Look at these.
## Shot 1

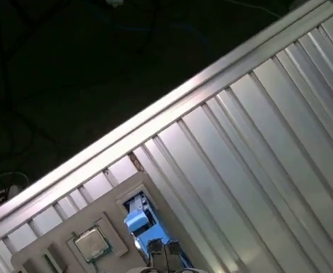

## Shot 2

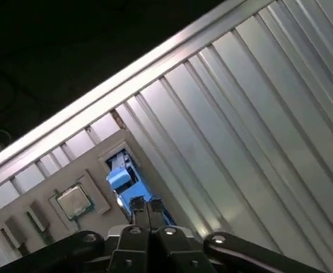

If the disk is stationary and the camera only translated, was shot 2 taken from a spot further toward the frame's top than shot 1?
No

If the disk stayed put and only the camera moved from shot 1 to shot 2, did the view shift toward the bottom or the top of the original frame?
The bottom

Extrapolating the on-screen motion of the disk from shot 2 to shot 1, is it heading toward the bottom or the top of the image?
The bottom

